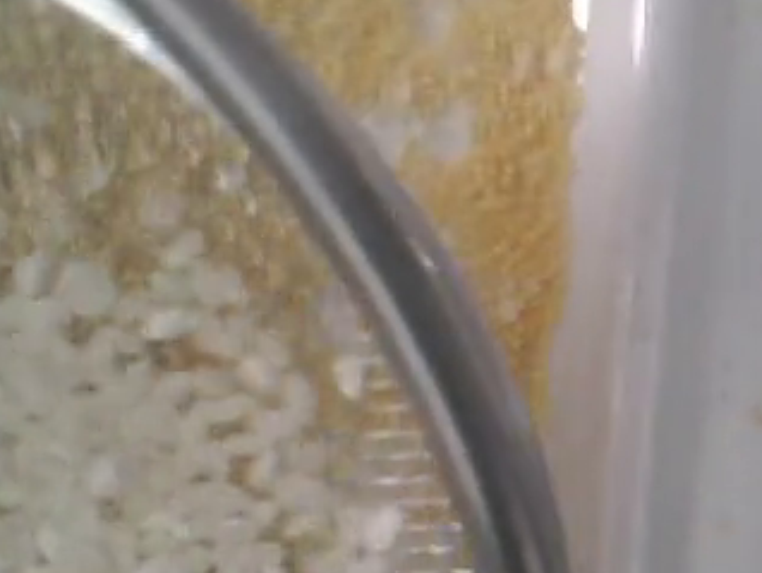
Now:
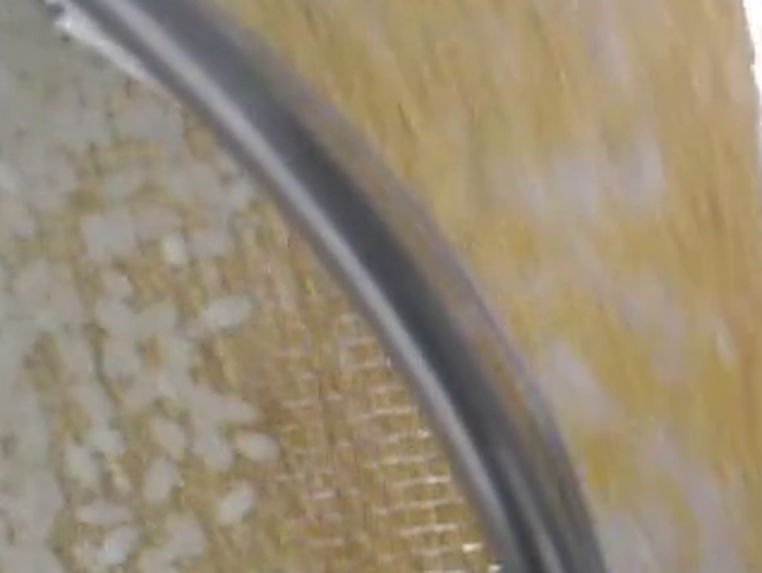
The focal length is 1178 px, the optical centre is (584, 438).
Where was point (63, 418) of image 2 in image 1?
out of view
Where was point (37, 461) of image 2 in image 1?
out of view
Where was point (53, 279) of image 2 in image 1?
out of view
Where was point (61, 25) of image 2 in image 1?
out of view
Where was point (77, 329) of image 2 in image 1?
out of view
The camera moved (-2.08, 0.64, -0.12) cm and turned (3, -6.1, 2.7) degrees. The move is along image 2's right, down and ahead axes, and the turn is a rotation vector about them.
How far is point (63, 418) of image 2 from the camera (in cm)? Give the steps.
Same point in image 1: out of view, so can't triangulate
Depth by eye: about 13.4 cm
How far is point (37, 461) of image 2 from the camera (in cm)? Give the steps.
Same point in image 1: out of view, so can't triangulate
Depth by eye: about 13.5 cm
